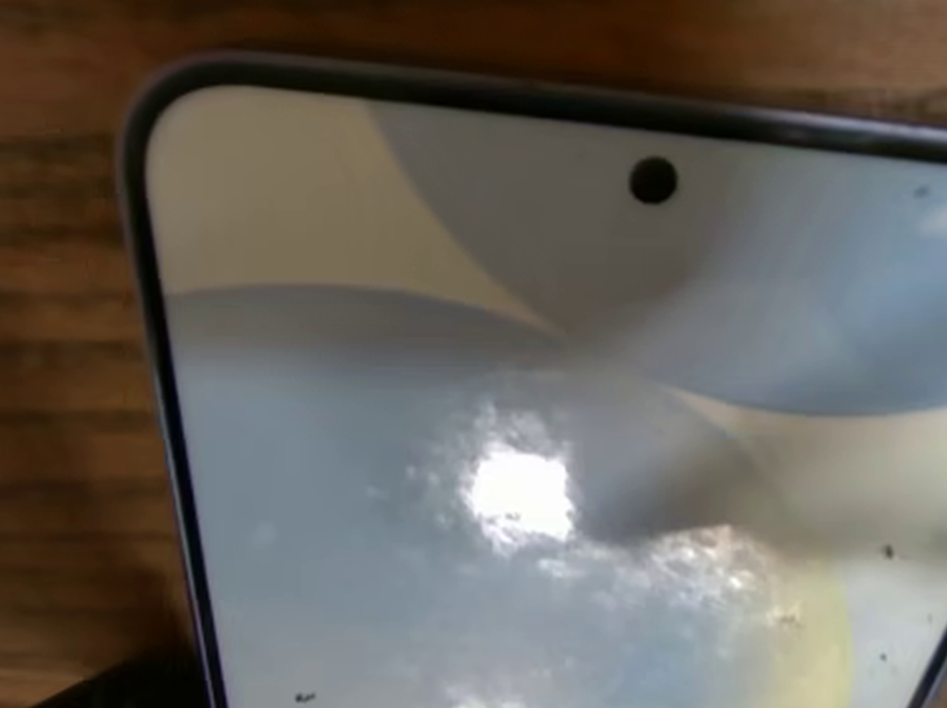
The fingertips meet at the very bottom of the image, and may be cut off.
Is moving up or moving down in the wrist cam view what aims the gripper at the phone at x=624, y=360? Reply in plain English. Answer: Go up to aim at the phone at x=624, y=360.
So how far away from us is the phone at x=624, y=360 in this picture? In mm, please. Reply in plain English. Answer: I'd estimate 71mm.
